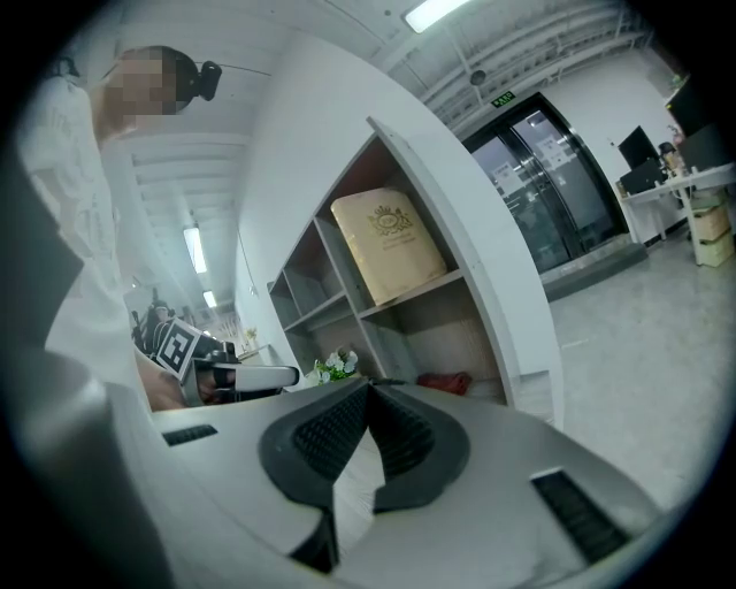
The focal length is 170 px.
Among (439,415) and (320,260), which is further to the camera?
(320,260)

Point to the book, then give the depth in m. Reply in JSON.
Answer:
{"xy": [388, 243], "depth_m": 0.328}

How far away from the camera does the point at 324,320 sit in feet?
2.511

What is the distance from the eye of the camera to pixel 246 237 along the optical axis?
1541mm

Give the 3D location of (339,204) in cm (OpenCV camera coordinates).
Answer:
(-5.9, -17.5, 32.3)

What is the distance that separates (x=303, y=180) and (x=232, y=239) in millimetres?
2405

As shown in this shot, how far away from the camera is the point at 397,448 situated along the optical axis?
0.069 metres

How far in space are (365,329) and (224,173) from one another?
234.7 cm

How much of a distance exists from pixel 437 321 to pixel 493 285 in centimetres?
15.8

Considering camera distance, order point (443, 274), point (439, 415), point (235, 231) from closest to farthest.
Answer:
point (439, 415), point (443, 274), point (235, 231)

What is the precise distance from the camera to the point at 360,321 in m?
0.399

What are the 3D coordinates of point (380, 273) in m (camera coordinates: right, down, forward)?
(0.020, -0.033, 0.313)

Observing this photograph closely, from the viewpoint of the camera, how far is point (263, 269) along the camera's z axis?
1304 millimetres

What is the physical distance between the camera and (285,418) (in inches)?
2.05

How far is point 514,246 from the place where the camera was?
0.882 ft

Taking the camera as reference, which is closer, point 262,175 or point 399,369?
point 399,369

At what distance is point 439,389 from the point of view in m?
0.372

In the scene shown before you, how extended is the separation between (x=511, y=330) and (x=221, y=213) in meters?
2.950
